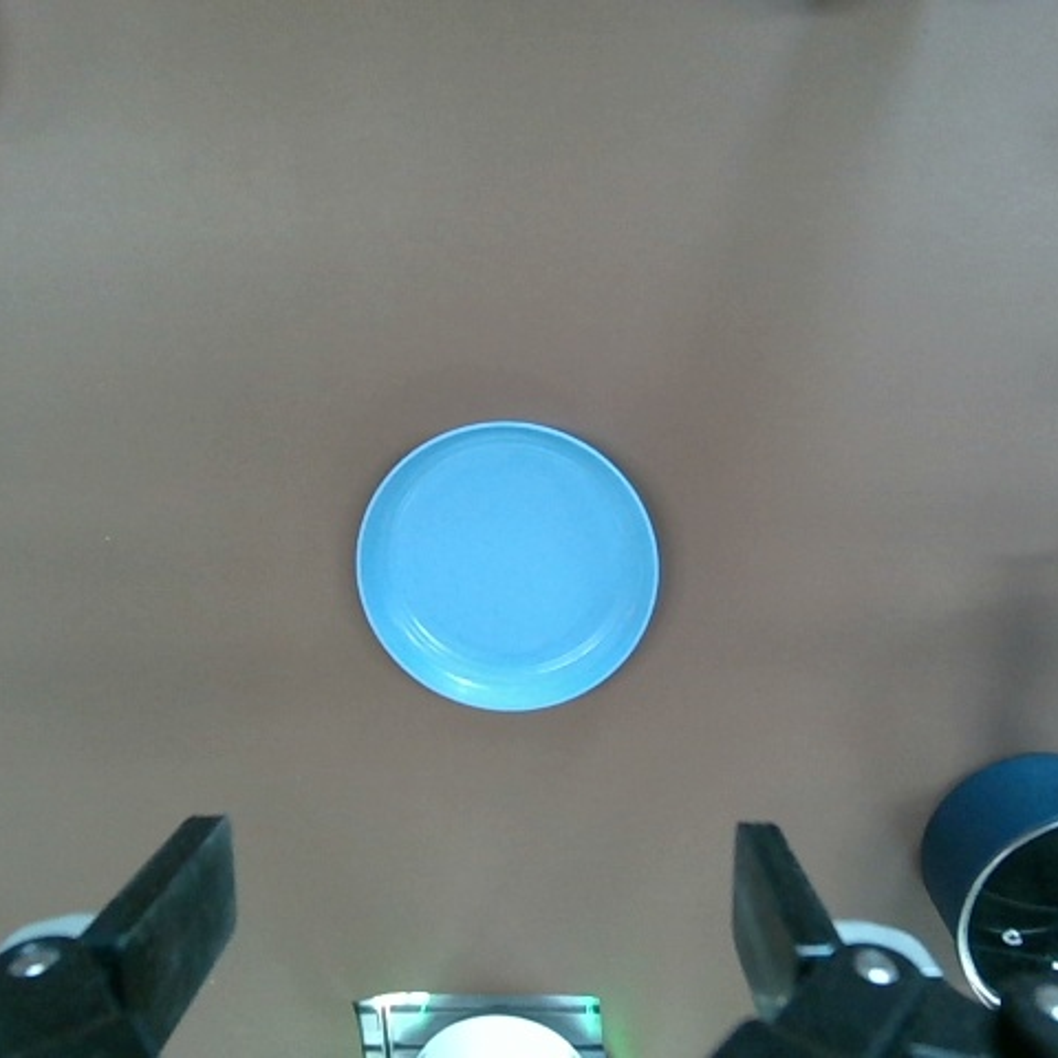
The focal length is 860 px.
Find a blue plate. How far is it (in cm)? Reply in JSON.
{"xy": [505, 549], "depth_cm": 57.5}
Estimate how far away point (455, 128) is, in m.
0.514
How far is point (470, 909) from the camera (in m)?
0.656
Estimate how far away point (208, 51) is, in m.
0.509
